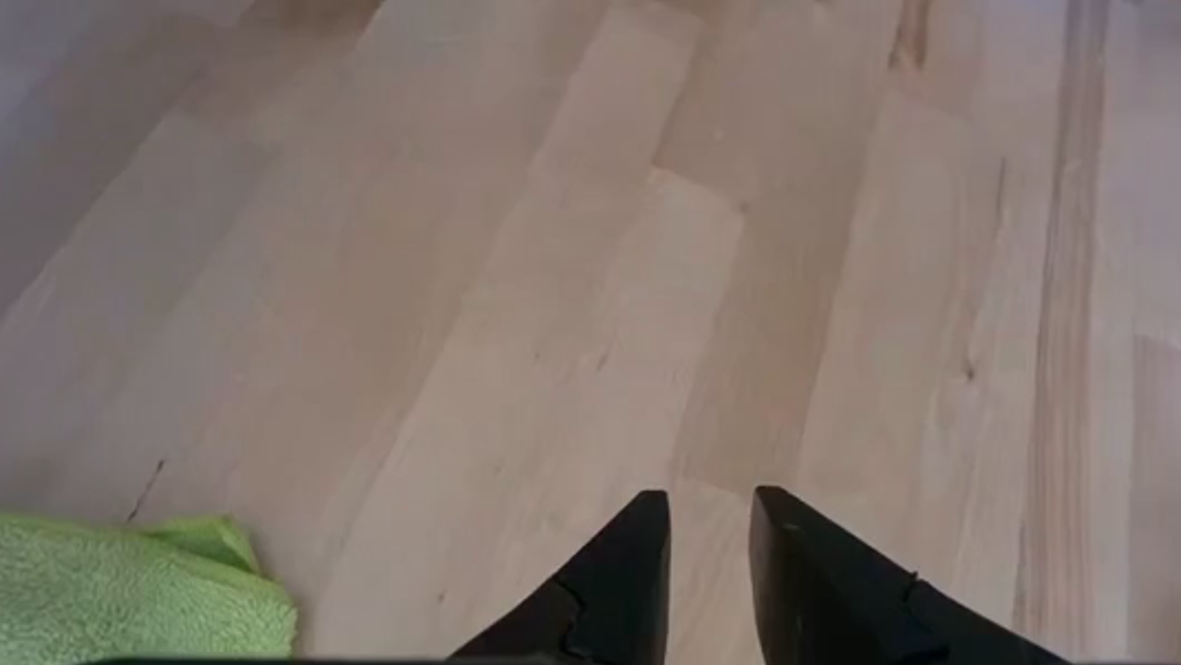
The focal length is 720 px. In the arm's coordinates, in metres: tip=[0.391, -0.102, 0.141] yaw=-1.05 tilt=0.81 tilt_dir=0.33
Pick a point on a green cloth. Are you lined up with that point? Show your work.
Green cloth: pixel (60, 595)
Where the gripper would land if lowered straight down: (592, 641)
Offset right in the picture ~ -0.148 m
Offset up in the picture ~ 0.004 m
Picture right, in the arm's axes = (cos(yaw), sin(yaw)) = (cos(-1.05), sin(-1.05)) = (0.498, -0.867)
Picture up, in the arm's axes = (-sin(yaw), cos(yaw)) = (0.867, 0.498)
Move = offset right * picture right + offset up * picture up = -0.148 * (0.498, -0.867) + 0.004 * (0.867, 0.498) = (-0.070, 0.130) m
Goal = tip + move = (0.391, -0.102) + (-0.070, 0.130) = (0.321, 0.028) m
Distance to move = sqrt((-0.070)**2 + 0.130**2) = 0.148 m
Lined up (within 0.02 m)? 0.148 >= 0.02, so no
